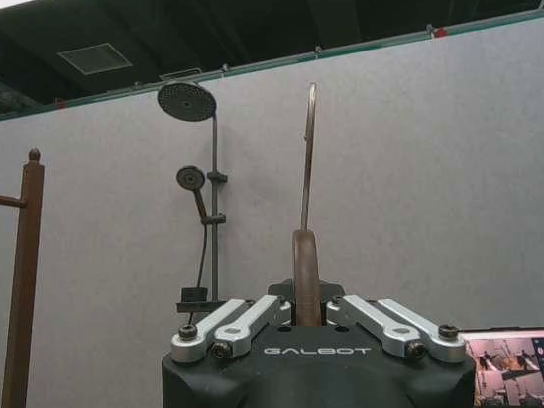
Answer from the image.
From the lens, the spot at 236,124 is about 72.5 in away.
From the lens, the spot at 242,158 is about 70.6 in away.
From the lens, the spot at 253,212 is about 67.9 in away.
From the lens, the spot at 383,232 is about 60.9 in away.
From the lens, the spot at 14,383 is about 36.0 in away.
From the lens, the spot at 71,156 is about 81.8 in away.
